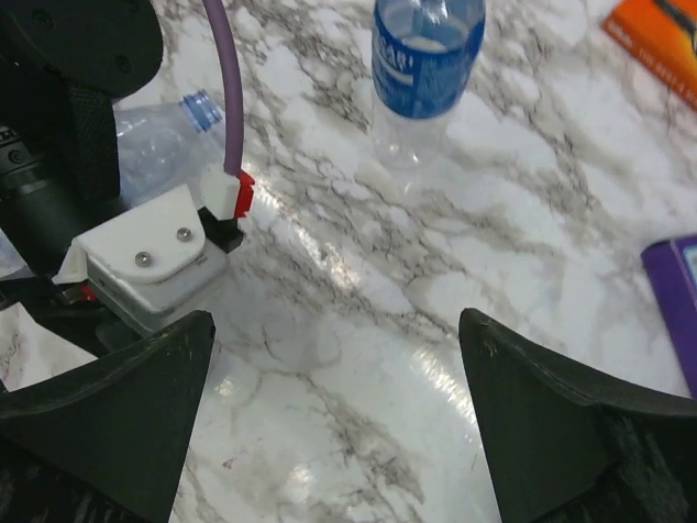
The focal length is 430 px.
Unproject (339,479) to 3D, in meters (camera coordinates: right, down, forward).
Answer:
(-0.007, 0.169, 0.332)

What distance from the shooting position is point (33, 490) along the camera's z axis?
6.7cm

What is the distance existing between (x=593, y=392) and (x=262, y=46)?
1.404 ft

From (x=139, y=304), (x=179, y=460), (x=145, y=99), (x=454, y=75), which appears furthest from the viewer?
(x=145, y=99)

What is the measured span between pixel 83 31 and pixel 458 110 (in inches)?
12.09

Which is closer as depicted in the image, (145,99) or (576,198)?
(576,198)

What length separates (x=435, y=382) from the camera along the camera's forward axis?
343mm

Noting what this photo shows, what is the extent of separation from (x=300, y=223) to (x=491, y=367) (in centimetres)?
28.0

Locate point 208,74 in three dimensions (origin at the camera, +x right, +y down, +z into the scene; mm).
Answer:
(-134, -179, 410)

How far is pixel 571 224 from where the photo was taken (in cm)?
36.4

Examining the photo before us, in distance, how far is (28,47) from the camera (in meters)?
0.155

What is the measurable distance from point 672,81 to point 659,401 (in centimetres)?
43.2

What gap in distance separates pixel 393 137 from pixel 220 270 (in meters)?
0.203

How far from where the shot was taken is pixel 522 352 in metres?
0.099

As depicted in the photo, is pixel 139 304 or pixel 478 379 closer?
pixel 478 379

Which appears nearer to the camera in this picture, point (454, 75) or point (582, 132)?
point (454, 75)

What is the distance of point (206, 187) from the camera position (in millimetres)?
175

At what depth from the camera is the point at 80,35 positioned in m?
0.164

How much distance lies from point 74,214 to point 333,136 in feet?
0.783

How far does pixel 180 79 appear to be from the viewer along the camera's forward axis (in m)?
0.410

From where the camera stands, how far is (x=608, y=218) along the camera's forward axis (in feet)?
1.193

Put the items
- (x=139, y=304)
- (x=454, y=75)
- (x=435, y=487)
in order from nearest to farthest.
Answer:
(x=139, y=304) < (x=454, y=75) < (x=435, y=487)

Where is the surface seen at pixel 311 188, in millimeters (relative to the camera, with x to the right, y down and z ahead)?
(-32, -64, 381)
